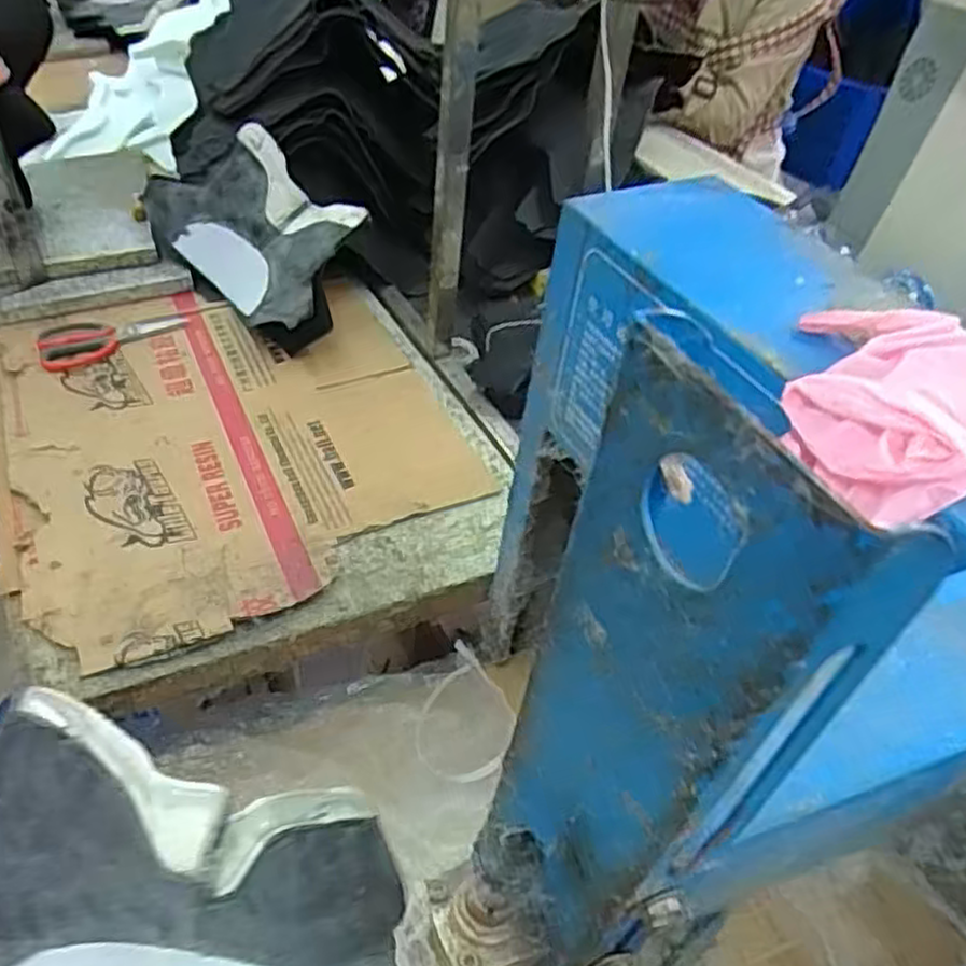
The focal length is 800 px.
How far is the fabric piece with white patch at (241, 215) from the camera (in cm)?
105.4
